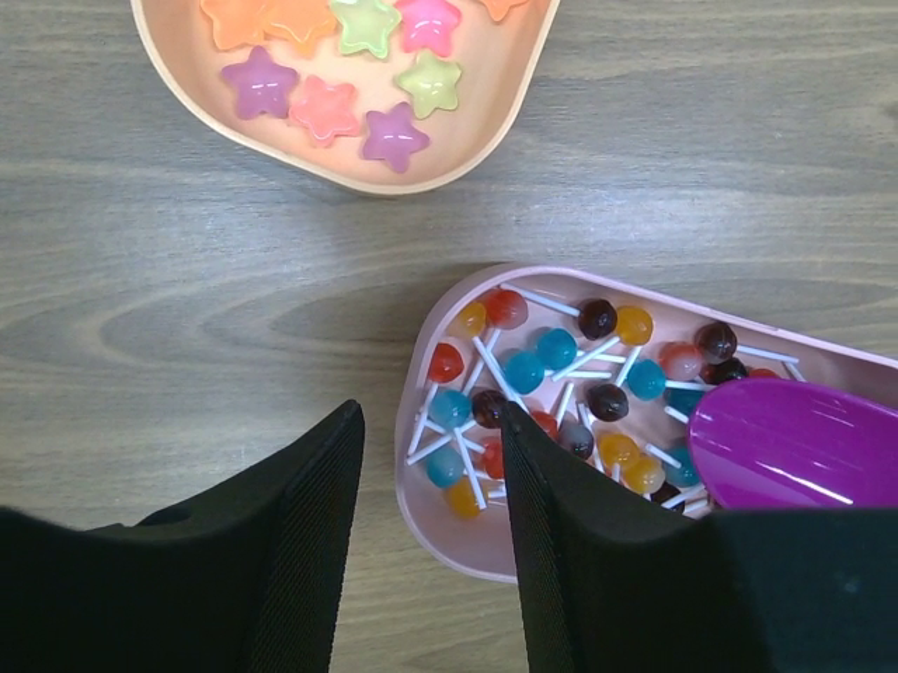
1. Operator check: the pink tray at x=474, y=546 left or right of TCP?
right
2. Let me know the depth of the pink tray at x=474, y=546. Measure in inches.
about 7.3 inches
3. Sideways adjustment for the magenta scoop at x=775, y=442? Measure in inches.
right by 4.3 inches
